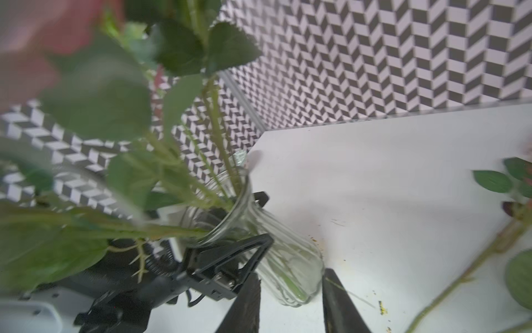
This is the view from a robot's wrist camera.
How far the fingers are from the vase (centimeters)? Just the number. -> 17.6
